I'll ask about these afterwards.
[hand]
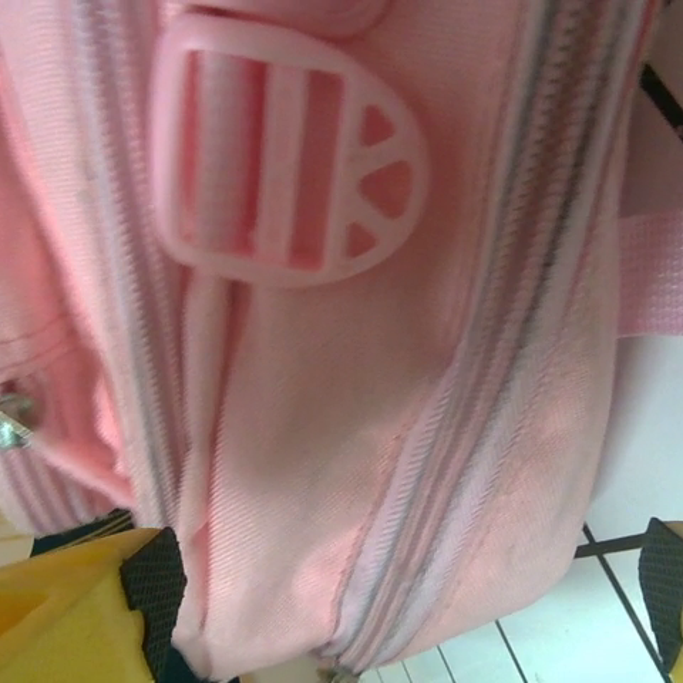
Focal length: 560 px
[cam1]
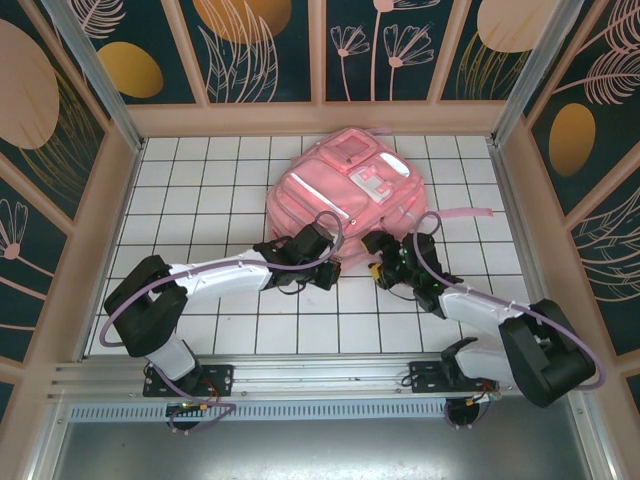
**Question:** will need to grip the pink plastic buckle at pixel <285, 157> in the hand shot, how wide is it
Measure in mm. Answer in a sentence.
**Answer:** My estimate is 40 mm.

